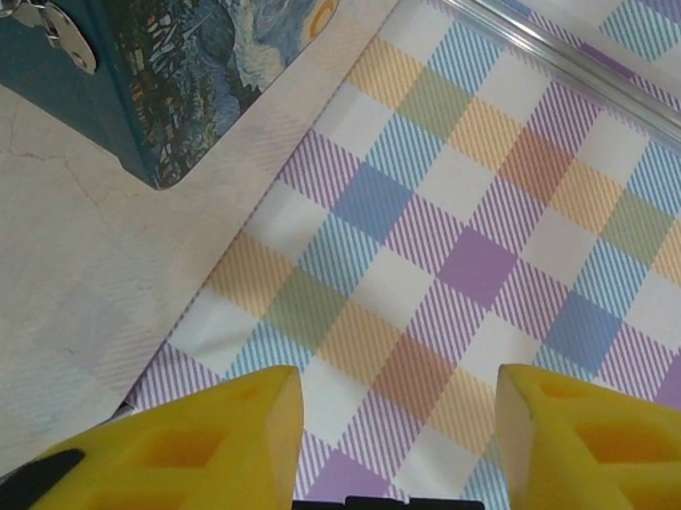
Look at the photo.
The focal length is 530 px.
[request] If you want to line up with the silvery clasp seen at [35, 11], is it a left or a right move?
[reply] left
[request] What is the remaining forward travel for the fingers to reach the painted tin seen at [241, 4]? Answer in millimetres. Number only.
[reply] 112
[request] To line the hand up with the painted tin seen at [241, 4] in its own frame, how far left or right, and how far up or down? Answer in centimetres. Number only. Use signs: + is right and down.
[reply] [-5.0, -5.3]
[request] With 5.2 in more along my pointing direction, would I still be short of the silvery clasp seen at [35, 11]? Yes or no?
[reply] No.
